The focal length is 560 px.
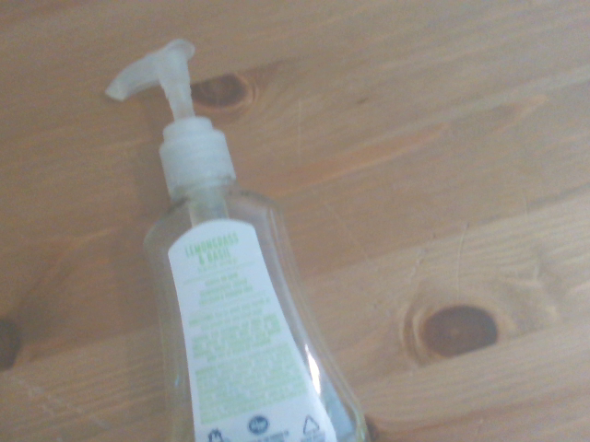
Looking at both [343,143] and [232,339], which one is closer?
[232,339]

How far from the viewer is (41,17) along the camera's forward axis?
0.249 meters

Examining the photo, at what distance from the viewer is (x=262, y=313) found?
0.645ft

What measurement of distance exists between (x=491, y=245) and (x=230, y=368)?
12.3 cm

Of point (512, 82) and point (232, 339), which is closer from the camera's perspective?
point (232, 339)

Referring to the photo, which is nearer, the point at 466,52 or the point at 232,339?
the point at 232,339

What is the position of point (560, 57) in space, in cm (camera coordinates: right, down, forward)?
(12.0, -7.6, 25.1)

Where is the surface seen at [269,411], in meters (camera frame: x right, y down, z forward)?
(-0.008, 0.063, 0.192)

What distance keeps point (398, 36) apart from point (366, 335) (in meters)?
0.133

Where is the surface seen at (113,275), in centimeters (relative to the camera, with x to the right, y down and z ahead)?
(-7.5, 2.0, 23.5)

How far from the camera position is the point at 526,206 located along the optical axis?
0.793ft

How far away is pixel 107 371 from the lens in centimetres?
23.0

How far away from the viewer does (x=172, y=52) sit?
0.246 metres

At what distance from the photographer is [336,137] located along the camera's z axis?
244 millimetres

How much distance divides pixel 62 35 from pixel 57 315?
0.122 metres

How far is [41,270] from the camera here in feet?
0.772

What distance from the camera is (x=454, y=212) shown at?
0.241m

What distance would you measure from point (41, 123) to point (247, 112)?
0.292 ft

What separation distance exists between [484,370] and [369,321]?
0.051 m

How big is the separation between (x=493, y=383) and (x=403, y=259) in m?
0.062

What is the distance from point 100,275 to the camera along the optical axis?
23.5 centimetres
